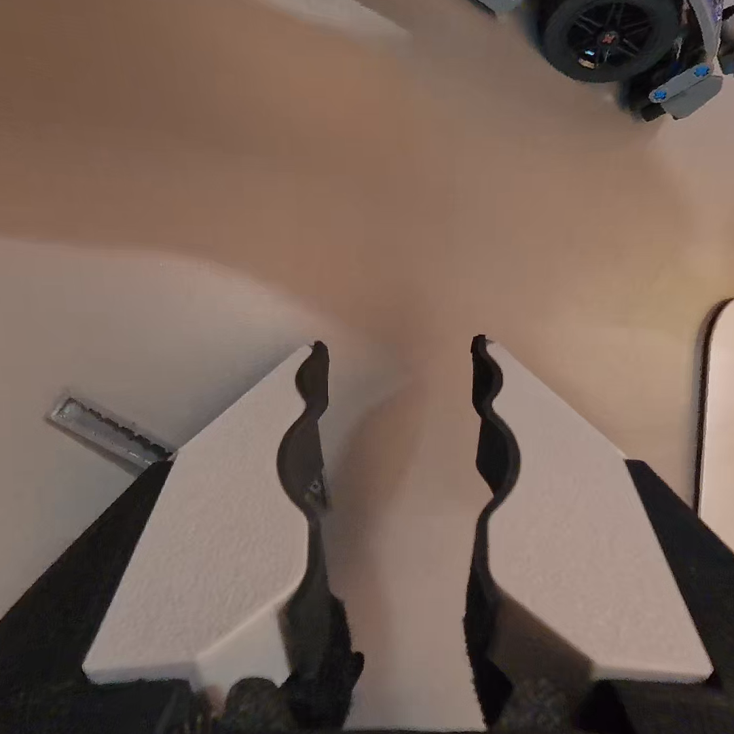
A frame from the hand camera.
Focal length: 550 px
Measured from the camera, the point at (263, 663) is 2.6 in away.
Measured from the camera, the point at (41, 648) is 2.5 in away.
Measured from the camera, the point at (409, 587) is 6.4 in away.
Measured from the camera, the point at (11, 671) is 2.4 in away.
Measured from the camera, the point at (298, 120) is 6.4 in away.
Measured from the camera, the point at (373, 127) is 6.7 in away.
